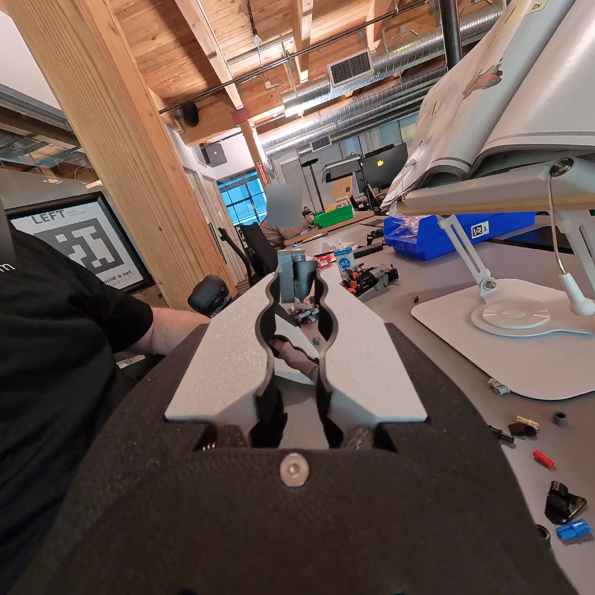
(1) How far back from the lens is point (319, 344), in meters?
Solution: roughly 0.412m
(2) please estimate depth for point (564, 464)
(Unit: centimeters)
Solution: roughly 16.5cm
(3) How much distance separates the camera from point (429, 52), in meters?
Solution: roughly 4.028m
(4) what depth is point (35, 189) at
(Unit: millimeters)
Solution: roughly 2527mm
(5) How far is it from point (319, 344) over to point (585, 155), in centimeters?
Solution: roughly 33.7cm
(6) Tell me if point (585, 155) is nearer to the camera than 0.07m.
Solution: no
